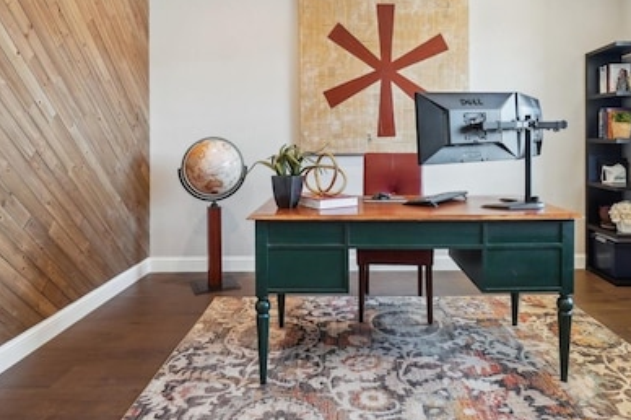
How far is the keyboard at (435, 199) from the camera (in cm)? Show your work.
Edge pixels: (404, 203), (467, 195)
Real size ≈ 33.4 cm
Apparent size = √((467 - 404)² + (203 - 195)²) = 64 px
Focal length ≈ 430 px
Distance from the camera = focal length · real size / apparent size = 430 · 33.4 / 64 = 224.4 cm
